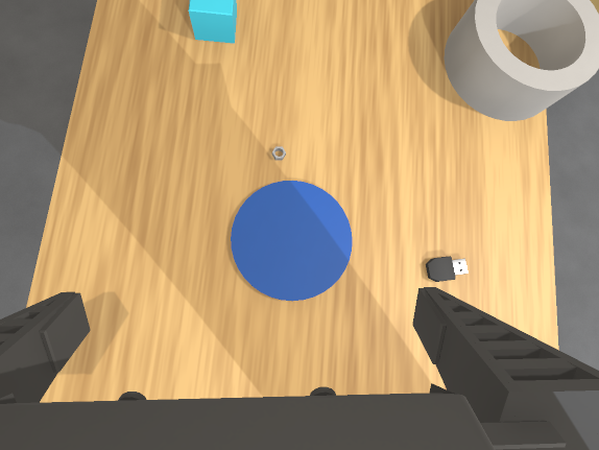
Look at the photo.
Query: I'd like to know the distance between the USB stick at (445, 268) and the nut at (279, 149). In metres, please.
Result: It's about 0.162 m.
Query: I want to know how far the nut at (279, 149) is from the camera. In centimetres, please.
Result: The nut at (279, 149) sits about 29.5 cm away.
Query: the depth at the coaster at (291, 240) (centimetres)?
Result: 27.9 cm from the camera.
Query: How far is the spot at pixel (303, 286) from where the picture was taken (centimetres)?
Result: That's 27.3 cm.
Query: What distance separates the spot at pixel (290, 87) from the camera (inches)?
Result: Its depth is about 12.2 in.
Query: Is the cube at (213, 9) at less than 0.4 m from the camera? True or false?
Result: true
